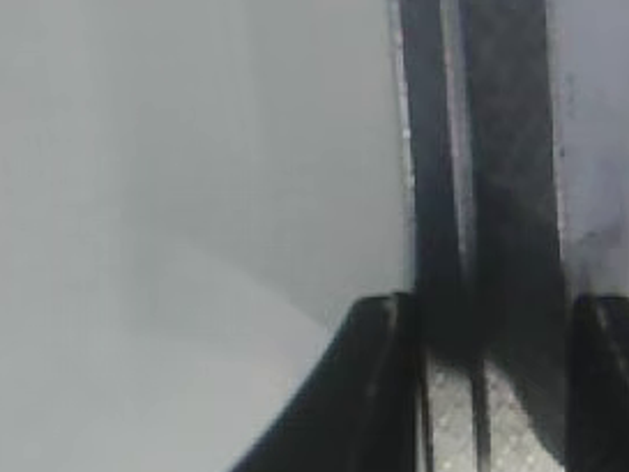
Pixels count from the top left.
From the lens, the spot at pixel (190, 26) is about 12.0 cm away.
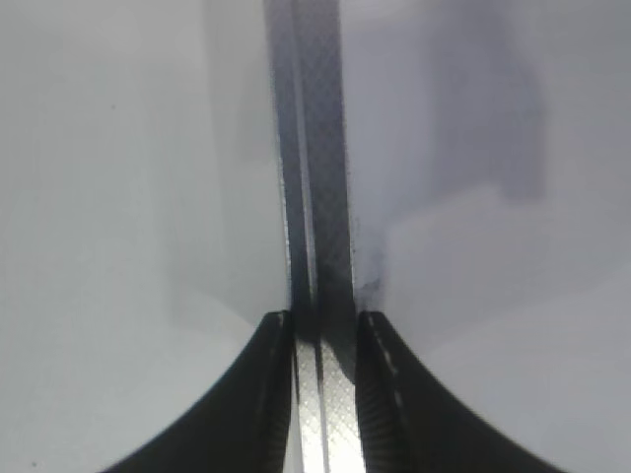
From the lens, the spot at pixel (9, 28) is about 11.1 cm away.
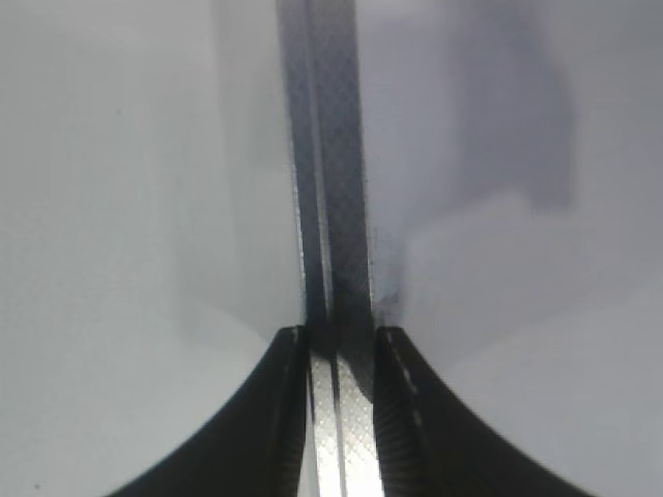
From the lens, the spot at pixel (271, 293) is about 12.4 cm away.
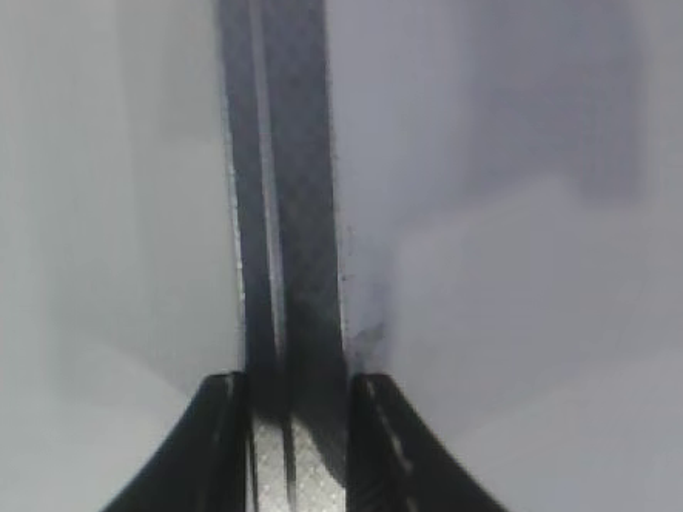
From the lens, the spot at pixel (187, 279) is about 12.1 cm away.
